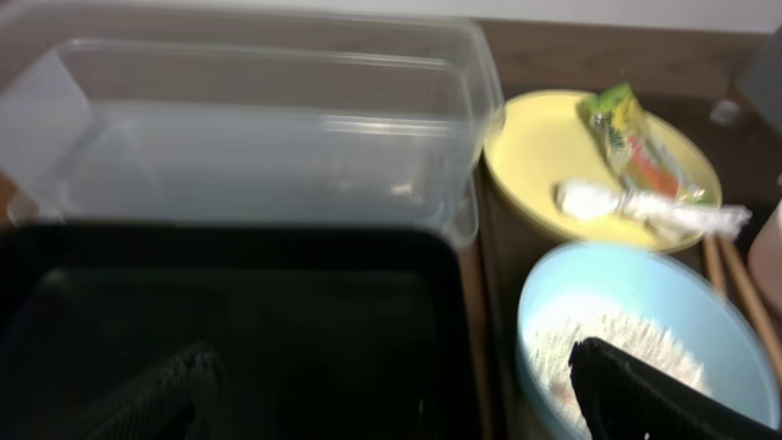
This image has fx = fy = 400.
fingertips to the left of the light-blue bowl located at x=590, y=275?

yep

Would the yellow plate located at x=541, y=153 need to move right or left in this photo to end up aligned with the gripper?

left

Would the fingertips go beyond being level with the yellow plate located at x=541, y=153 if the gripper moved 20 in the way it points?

yep

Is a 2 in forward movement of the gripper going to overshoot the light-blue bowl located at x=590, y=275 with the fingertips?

nope

